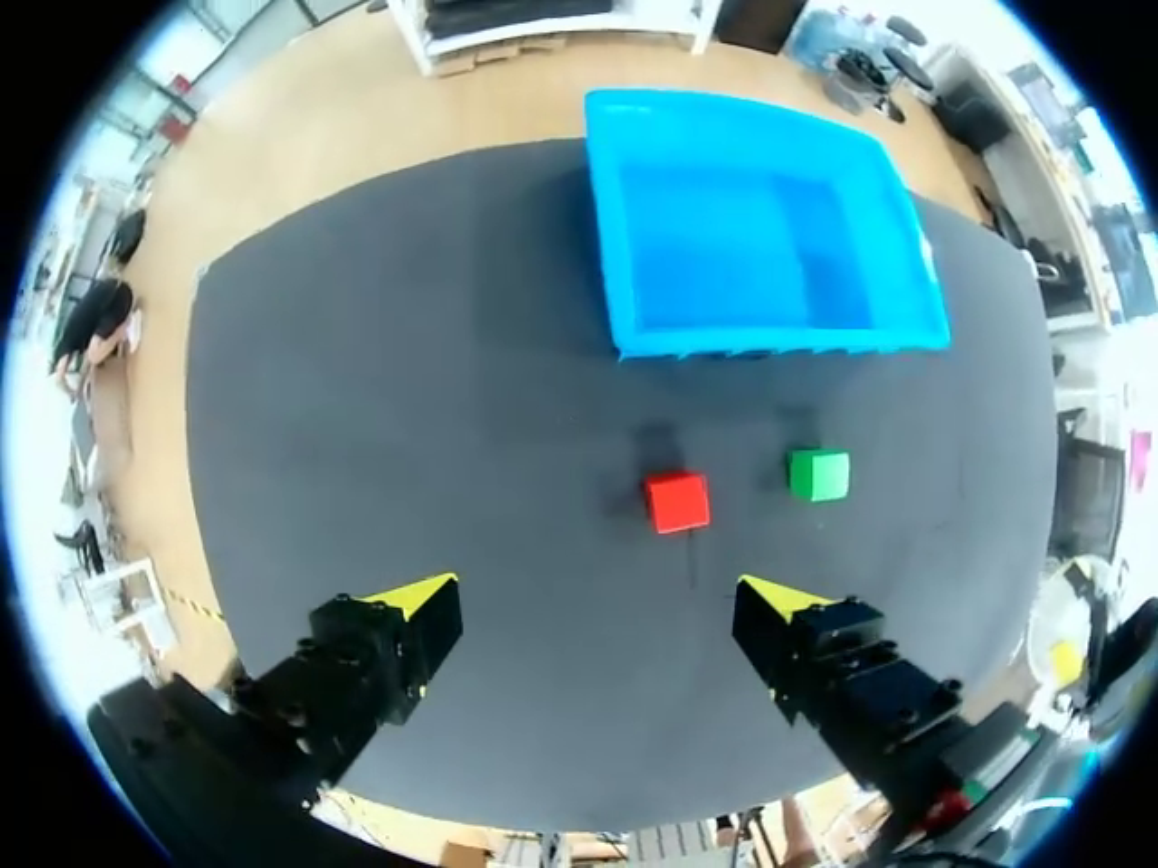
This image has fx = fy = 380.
(1) What's the small red cube at (677, 496)'s width? (Unit: inches) Tell me briefly.
Solution: About 1.3 inches.
(2) How far do you reckon the green cube at (818, 471) is from the small red cube at (677, 496)? (Unit: inches) Tell me briefly.
Solution: Roughly 3.6 inches in a straight line.
(3) What's the z-distance of the blue plastic box at (762, 230) from the camera? (Unit: inches) Tell me briefly.
Solution: 8.7 inches from the camera.
